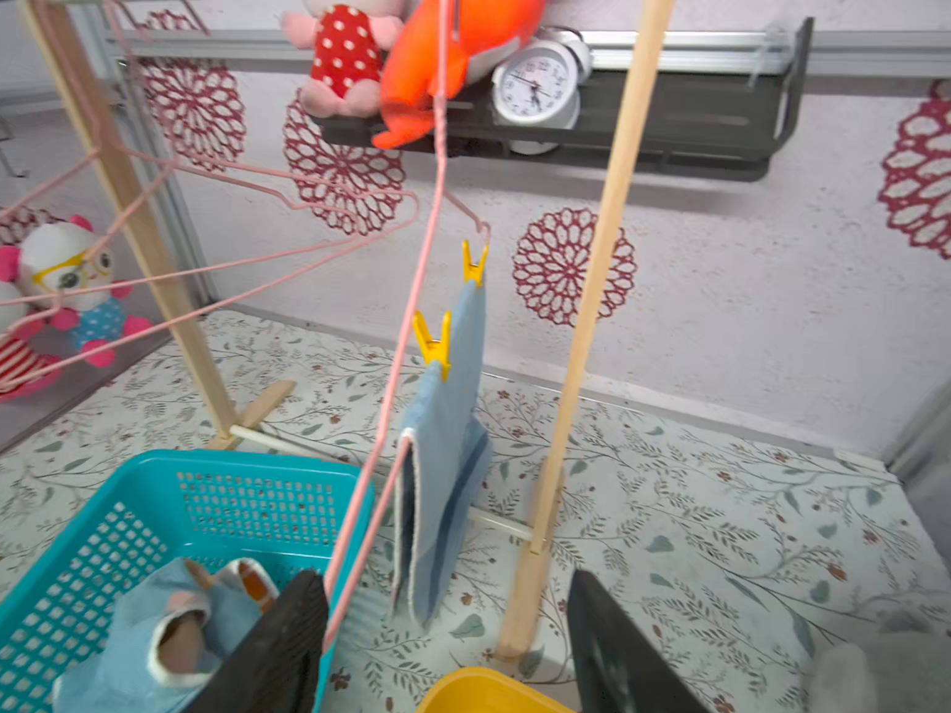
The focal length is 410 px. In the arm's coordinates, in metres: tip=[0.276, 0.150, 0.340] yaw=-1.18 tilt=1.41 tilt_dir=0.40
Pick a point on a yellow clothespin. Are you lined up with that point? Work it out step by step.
Yellow clothespin: at (434, 349)
Spot straight below the gripper: below the picture
Offset right in the picture ≈ -0.013 m
Offset up in the picture ≈ 0.198 m
Picture right, in the arm's axes = (cos(yaw), sin(yaw)) = (cos(-1.18), sin(-1.18)) = (0.381, -0.925)
Picture up, in the arm's axes = (-sin(yaw), cos(yaw)) = (0.925, 0.381)
Move = offset right * picture right + offset up * picture up = -0.013 * (0.381, -0.925) + 0.198 * (0.925, 0.381) = (0.178, 0.087) m
Target = tip + move = (0.276, 0.150) + (0.178, 0.087) = (0.454, 0.237) m
Length of the move = sqrt(0.178^2 + 0.087^2) = 0.198 m
Lined up (within 0.02 m)? 0.198 >= 0.02, so no
